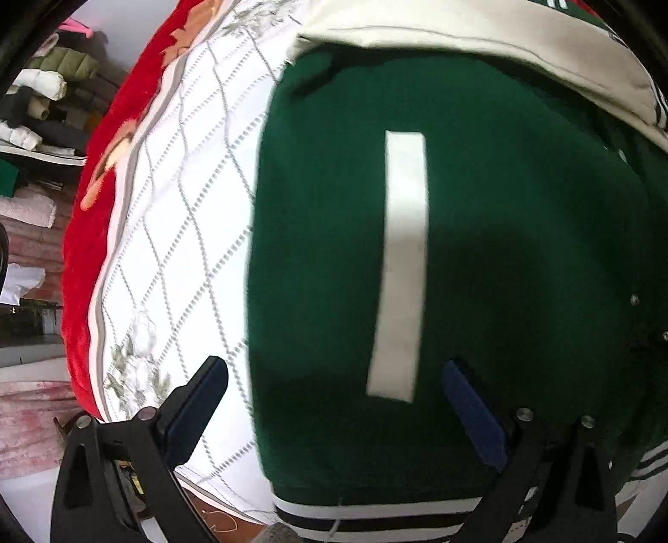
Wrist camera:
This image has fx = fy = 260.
| pixel 436,85 observed depth (cm) | 13 |
| pixel 426,143 or pixel 247,449 in front | pixel 426,143 |
| distance pixel 217,337 to pixel 336,77 (cm) | 21 |
| sensor-to-pixel 534,159 distance (cm) | 11 |
| pixel 336,77 camera depth (cm) | 15 |
| depth of pixel 453,309 (cm) | 12 |
| distance camera to pixel 217,337 (cm) | 16 |
